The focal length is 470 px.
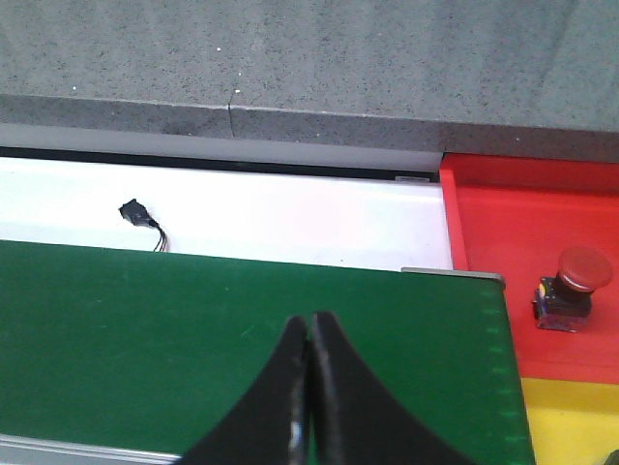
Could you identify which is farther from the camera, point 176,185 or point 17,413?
point 176,185

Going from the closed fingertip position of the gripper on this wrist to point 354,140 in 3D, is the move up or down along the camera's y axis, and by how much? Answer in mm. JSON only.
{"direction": "up", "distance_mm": 114}

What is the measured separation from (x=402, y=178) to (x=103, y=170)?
34.2 centimetres

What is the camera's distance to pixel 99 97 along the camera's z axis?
48.1 cm

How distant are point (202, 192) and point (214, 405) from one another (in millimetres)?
270

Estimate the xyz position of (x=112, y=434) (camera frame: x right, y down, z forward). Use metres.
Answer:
(-0.123, 0.131, 0.295)

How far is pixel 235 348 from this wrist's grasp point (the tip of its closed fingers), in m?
0.227

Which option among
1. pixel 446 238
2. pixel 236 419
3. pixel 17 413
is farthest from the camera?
pixel 446 238

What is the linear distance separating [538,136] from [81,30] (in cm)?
52.4

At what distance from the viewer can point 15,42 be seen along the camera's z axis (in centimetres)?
55.3

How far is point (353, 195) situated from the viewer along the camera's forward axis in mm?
518

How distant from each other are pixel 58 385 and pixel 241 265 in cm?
14.5

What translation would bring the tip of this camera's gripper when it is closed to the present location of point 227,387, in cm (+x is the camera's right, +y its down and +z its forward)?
(-5.6, 7.7, 19.6)

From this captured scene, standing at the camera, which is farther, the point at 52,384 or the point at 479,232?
the point at 479,232

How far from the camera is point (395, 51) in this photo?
1.751 feet

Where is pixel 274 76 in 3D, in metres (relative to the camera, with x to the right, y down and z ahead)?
(-0.041, -0.155, 0.505)

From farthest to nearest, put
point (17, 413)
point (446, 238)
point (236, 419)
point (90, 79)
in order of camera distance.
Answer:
point (90, 79)
point (446, 238)
point (17, 413)
point (236, 419)

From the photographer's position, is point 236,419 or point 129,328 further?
point 129,328

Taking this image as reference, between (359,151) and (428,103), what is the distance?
87 millimetres

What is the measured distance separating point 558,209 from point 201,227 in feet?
1.214

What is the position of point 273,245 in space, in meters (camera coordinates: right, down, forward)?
(-0.039, 0.023, 0.473)

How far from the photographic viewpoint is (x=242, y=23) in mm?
580

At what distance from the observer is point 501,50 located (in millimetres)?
532

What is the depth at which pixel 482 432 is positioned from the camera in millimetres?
291

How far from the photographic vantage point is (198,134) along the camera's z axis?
498mm

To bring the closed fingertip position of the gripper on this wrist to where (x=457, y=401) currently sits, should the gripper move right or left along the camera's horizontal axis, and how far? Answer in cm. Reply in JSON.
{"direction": "right", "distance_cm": 9.2}

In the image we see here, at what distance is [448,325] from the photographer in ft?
1.109
